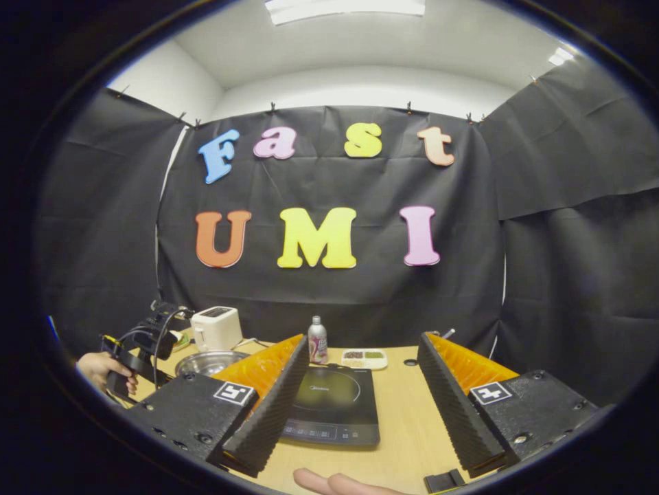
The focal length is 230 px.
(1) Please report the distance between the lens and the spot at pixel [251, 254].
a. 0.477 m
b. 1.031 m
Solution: b
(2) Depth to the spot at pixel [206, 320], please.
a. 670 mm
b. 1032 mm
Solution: a
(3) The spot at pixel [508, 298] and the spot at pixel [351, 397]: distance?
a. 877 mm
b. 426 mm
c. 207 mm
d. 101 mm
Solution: a
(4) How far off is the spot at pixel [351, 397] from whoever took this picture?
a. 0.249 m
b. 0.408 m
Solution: b
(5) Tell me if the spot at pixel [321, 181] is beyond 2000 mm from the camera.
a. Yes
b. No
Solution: b
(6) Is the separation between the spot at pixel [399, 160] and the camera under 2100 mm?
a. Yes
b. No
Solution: a
